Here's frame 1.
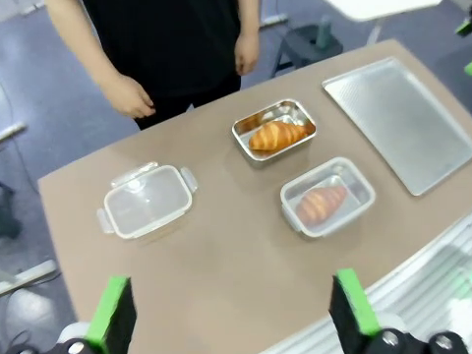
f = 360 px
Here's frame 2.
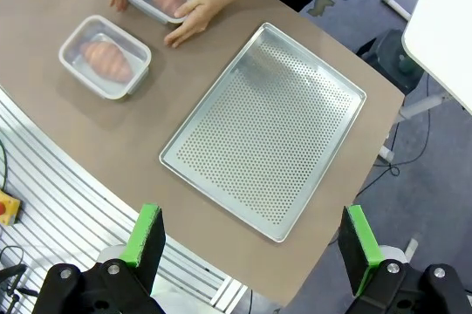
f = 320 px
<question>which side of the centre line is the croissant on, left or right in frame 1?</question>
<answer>right</answer>
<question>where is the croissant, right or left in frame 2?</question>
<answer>left</answer>
